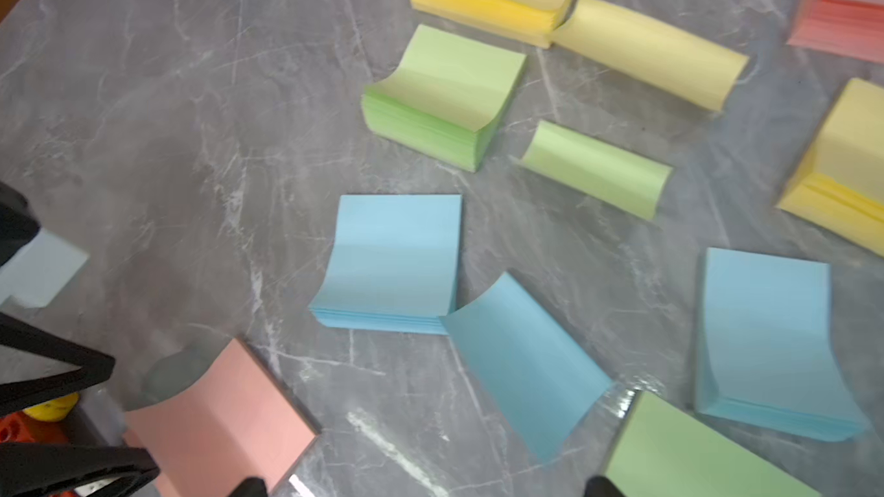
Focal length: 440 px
Tell me the width of the blue page at (527, 362) in the real world. [inches] Leave out the unit.

1.9

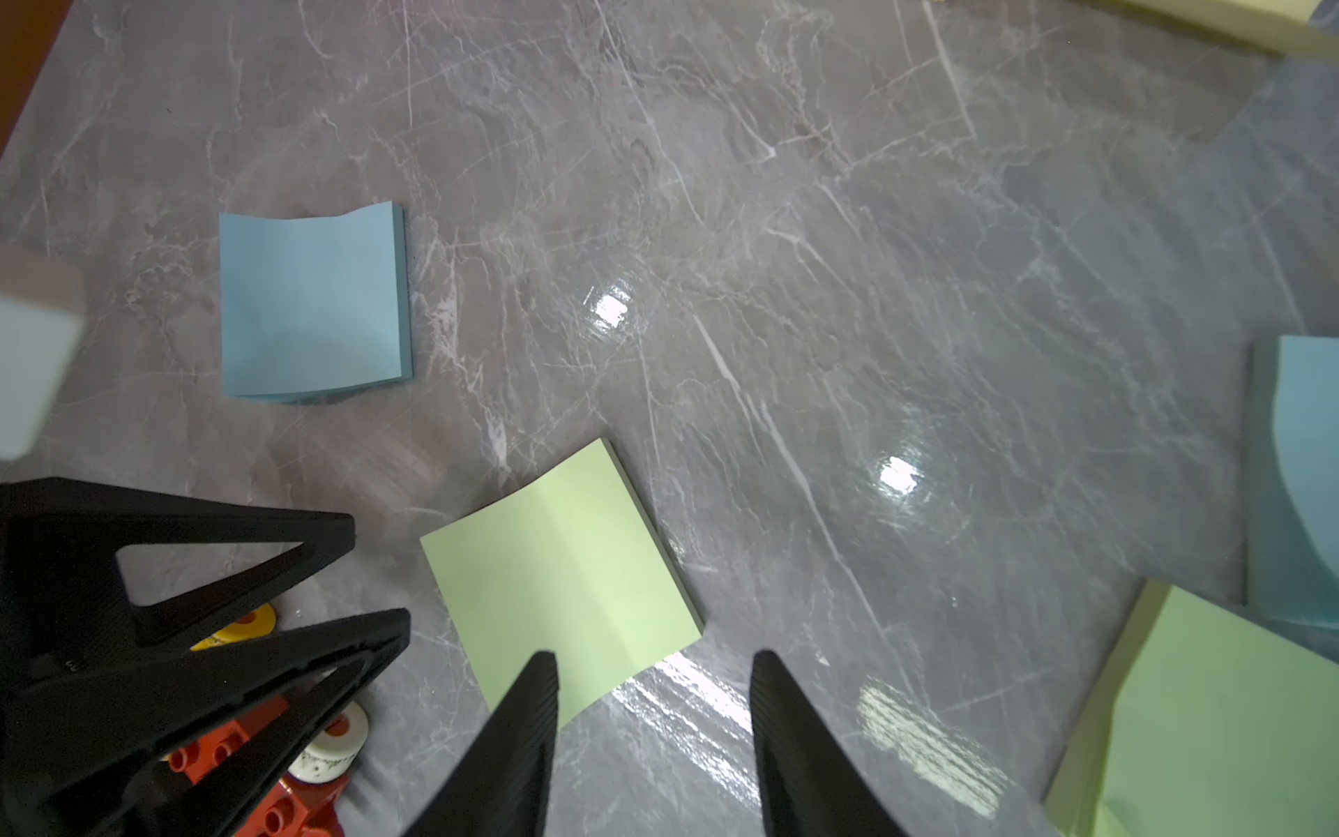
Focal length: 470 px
Tell me the width of the small green page at (555, 573) in the real world. [inches] Leave out the unit.

3.3

